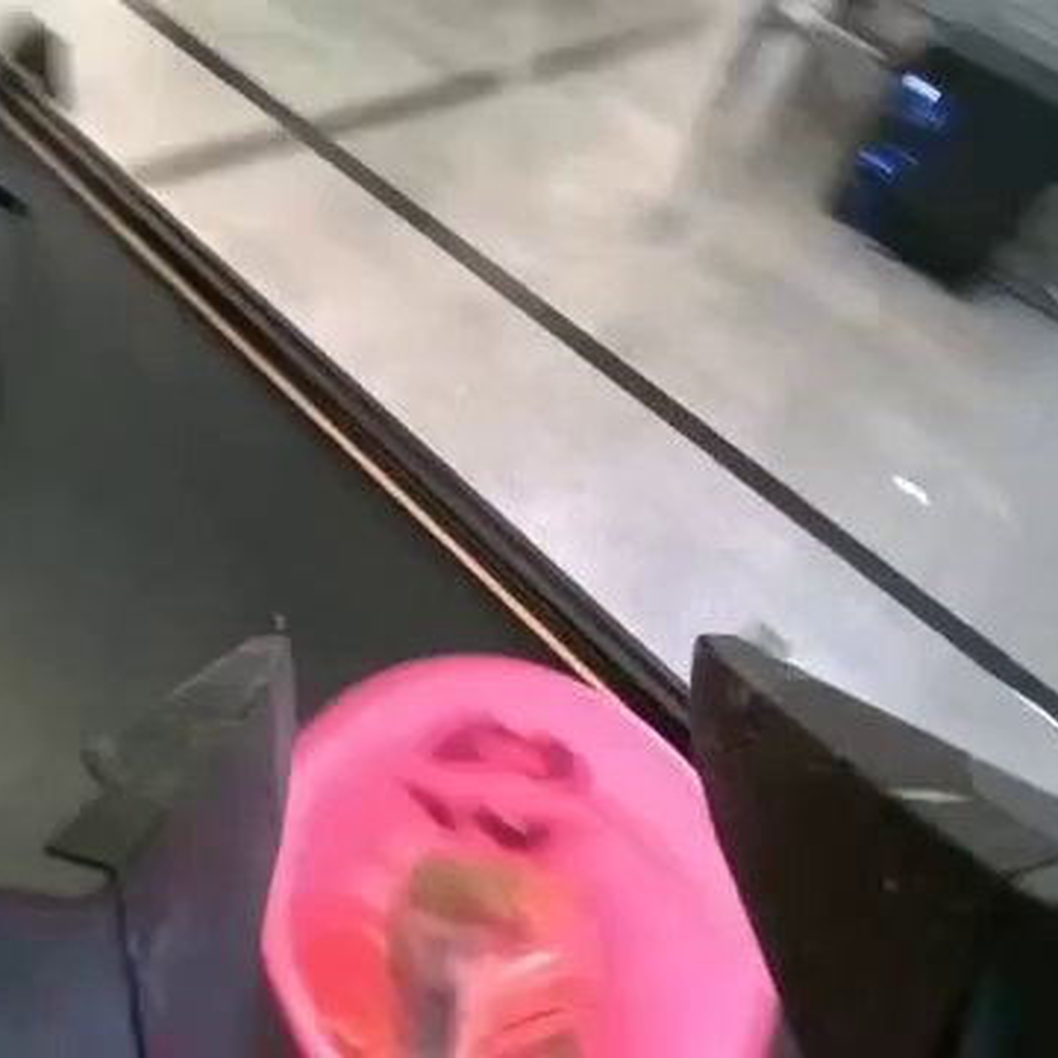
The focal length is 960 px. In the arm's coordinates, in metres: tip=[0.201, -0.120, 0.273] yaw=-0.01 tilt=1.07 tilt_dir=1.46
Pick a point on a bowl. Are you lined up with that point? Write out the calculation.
Bowl: at (515, 853)
Where the gripper would land if lowered vertically: below the picture
Offset right in the picture ≈ 0.077 m
Offset up in the picture ≈ 0.083 m
Picture right, in the arm's axes = (cos(yaw), sin(yaw)) = (cos(-0.01), sin(-0.01)) = (1.000, -0.010)
Picture up, in the arm's axes = (-sin(yaw), cos(yaw)) = (0.010, 1.000)
Move = offset right × picture right + offset up × picture up = 0.077 × (1.000, -0.010) + 0.083 × (0.010, 1.000) = (0.078, 0.082) m
Goal = tip + move = (0.201, -0.120) + (0.078, 0.082) = (0.279, -0.038) m
Distance to move = √(0.078² + 0.082²) = 0.113 m
Lined up (within 0.02 m)? 0.113 ≥ 0.02, so no
